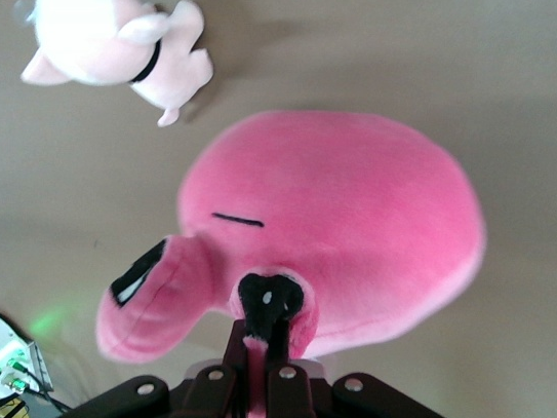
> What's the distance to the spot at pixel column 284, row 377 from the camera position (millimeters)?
Close to 116mm.
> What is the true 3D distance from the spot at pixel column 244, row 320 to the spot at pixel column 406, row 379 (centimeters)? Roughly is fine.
About 51cm.
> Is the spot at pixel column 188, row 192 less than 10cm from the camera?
no
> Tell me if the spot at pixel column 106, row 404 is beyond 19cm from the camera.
no
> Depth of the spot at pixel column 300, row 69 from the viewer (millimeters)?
Estimated at 447mm.
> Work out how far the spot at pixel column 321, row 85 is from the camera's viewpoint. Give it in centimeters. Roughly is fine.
It's about 45cm away.
